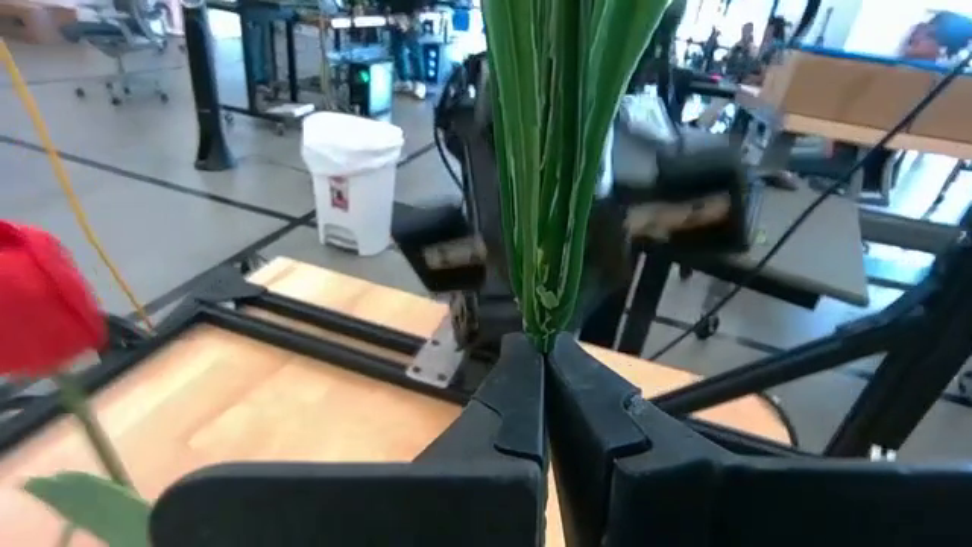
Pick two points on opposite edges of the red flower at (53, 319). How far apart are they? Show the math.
True span: about 4.1 cm
Opposite edges: (53, 236), (53, 373)
Span in pixels = 373 - 236 = 137 px
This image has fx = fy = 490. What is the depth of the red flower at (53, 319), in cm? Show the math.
Depth = focal length * true span / span in pixels = 490 * 4.1 / 137 = 14.7 cm
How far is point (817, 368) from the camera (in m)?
0.433
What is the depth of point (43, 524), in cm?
38.5
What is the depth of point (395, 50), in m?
4.727
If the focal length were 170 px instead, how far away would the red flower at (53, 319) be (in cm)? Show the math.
Depth = focal length * true span / span in pixels = 170 * 4.1 / 137 = 5.1 cm
